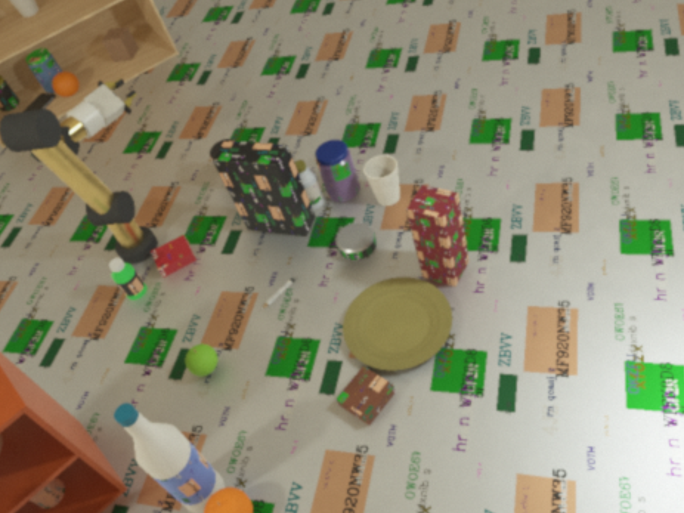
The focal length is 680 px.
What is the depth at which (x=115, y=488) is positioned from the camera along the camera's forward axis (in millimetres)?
1238

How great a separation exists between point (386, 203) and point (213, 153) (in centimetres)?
44.2

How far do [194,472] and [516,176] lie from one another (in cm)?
90.7

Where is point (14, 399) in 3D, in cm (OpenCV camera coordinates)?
(-48.7, 21.2, 101.6)

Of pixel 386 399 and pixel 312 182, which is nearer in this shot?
pixel 386 399

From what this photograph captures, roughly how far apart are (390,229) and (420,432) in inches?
18.80

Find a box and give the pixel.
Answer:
(265, 187)

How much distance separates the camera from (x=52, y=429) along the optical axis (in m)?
1.06

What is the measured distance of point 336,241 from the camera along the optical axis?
57.61 inches

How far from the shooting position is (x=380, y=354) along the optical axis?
128.6 centimetres

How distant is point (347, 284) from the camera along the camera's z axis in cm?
142.1

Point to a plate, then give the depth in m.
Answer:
(398, 323), 1.326 m

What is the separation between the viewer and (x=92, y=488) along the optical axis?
1249 mm

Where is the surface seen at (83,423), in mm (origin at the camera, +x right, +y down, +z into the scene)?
(-512, 330, 1357)

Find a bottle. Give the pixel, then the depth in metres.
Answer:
[170, 459], 1.042 metres

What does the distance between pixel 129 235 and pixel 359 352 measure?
2.087ft

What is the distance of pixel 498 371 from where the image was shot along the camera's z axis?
121.5cm

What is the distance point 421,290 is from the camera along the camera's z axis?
1.35 m
